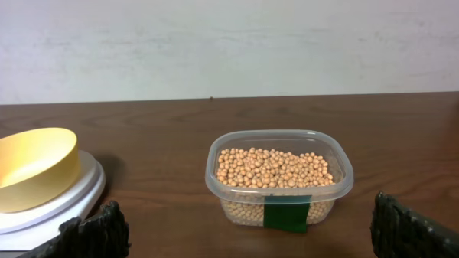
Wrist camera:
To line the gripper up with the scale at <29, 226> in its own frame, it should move 24 centimetres left and 13 centimetres down.
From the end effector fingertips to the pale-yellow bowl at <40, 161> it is 36 centimetres.
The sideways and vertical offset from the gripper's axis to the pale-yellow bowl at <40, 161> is 27 centimetres left and 10 centimetres down.
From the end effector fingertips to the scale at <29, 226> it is 30 centimetres.
